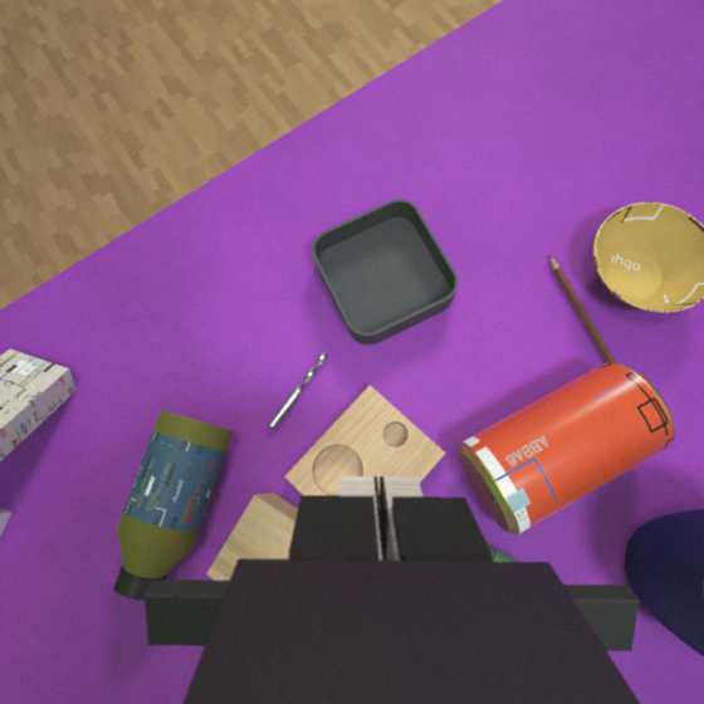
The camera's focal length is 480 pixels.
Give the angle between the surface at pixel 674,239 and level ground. 54°
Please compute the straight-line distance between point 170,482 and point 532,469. 23 centimeters
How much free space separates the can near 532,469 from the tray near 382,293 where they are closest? 9 centimeters
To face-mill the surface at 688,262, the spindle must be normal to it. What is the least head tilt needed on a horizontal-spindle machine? 36°
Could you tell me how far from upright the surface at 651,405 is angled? 87°
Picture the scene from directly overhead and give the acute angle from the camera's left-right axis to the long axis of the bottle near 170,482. 74°
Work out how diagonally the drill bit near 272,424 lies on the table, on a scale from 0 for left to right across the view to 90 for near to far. 54°
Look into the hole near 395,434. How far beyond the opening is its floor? 1 centimeter
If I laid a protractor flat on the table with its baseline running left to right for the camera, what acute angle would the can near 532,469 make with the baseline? 28°
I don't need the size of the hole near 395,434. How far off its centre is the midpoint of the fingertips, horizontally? 4 centimeters
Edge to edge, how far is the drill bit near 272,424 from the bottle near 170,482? 3 centimeters
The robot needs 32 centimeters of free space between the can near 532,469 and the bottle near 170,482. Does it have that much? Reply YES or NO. NO
